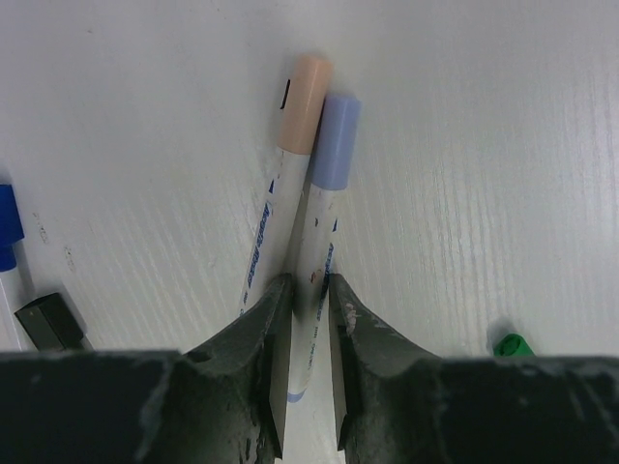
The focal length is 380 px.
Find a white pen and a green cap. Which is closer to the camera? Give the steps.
White pen: at (340, 113), depth ≈ 12.3 cm
Green cap: at (513, 345), depth ≈ 14.6 cm
Comparison: 12.3 < 14.6
Answer: white pen
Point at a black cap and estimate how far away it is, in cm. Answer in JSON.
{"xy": [45, 318], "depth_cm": 15.0}
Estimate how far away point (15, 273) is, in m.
0.15
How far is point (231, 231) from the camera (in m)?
0.14
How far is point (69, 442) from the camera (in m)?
0.03
